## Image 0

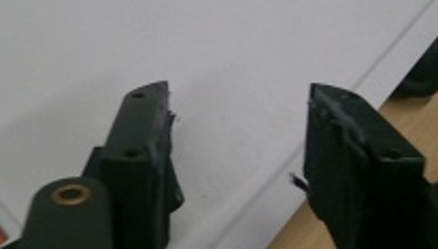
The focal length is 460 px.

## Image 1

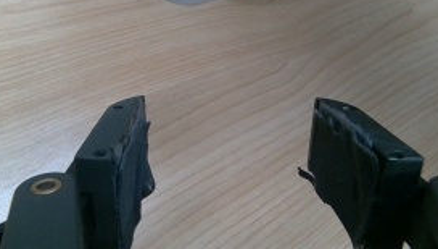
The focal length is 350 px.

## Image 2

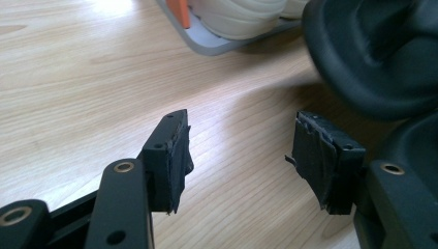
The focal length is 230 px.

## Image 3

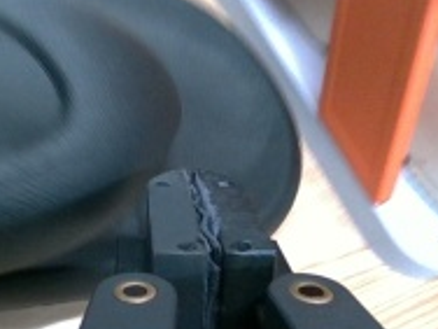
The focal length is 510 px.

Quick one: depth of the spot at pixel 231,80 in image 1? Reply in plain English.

The spot at pixel 231,80 in image 1 appears at a camera distance of 21.7 cm.

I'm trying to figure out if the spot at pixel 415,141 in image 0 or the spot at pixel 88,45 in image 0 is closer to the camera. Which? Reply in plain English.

Of the spot at pixel 415,141 in image 0 and the spot at pixel 88,45 in image 0, the one in front from the camera's view is the spot at pixel 88,45 in image 0.

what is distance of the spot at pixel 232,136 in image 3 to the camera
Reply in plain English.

The distance from the camera to the spot at pixel 232,136 in image 3 is 17.1 cm.

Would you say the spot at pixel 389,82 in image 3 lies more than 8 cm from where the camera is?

Yes

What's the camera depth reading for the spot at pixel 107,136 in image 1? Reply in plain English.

Seen from the camera, the spot at pixel 107,136 in image 1 lies at a depth of 8.1 cm.

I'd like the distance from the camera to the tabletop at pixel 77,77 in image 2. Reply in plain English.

The tabletop at pixel 77,77 in image 2 sits 18.4 cm from the camera.

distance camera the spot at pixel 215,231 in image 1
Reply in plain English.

The camera is separated from the spot at pixel 215,231 in image 1 by 17.4 cm.

